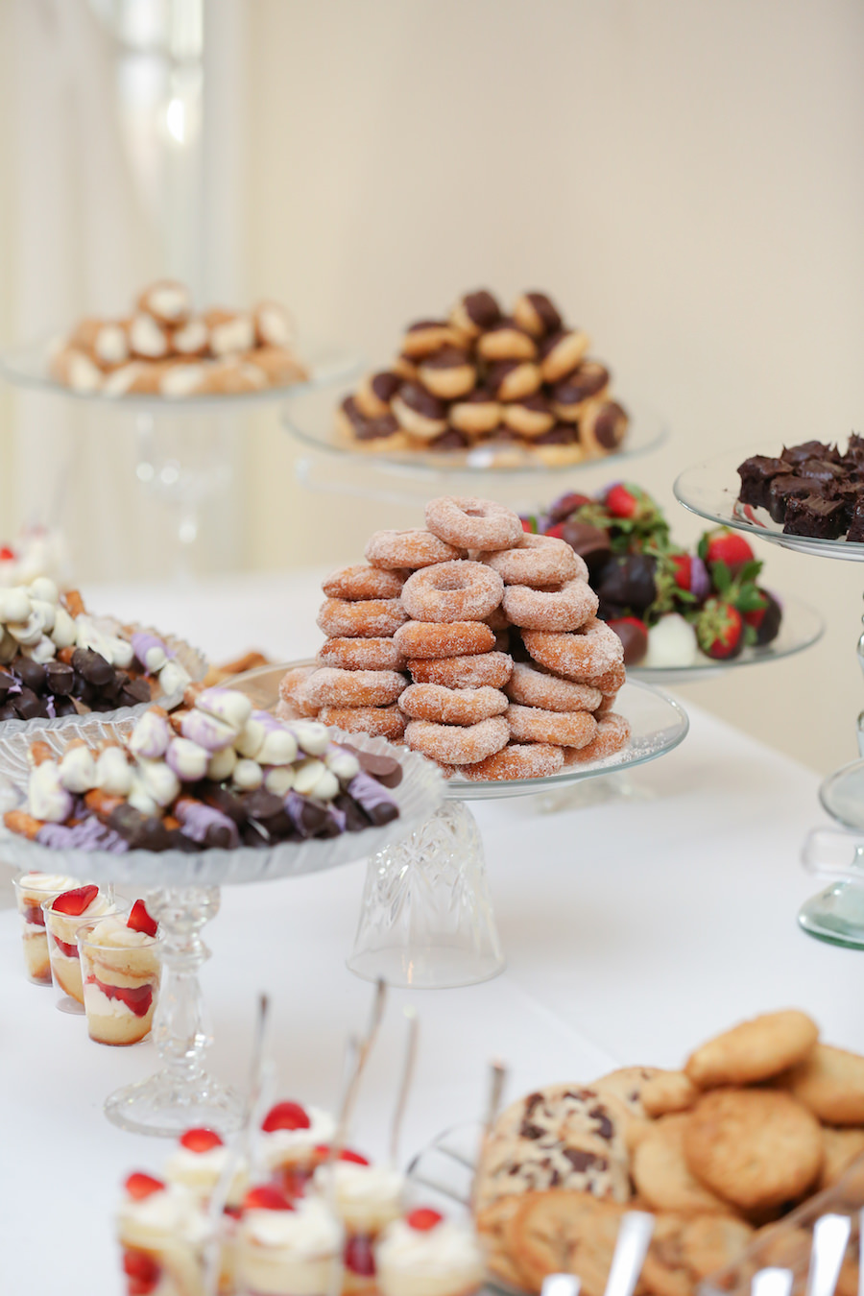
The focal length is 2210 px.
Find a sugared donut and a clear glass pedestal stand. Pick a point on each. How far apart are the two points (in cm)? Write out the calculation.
Sugared donut: at (517, 763), depth ≈ 135.9 cm
Clear glass pedestal stand: at (180, 1029), depth ≈ 126.5 cm
Offset in the image plane ≈ 24.5 cm
Depth offset = 135.9 - 126.5 = 9.4 cm
Total distance = √(offset in the image plane² + depth offset²) = √(24.5² + 9.4²) = 26.2 cm
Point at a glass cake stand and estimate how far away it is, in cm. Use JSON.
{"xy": [451, 861], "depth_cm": 144.6}
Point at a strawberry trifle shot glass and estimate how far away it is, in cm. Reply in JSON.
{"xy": [119, 974], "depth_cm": 131.6}
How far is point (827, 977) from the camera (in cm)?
147.4
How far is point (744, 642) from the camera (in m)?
1.796
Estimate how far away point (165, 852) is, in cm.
114.6
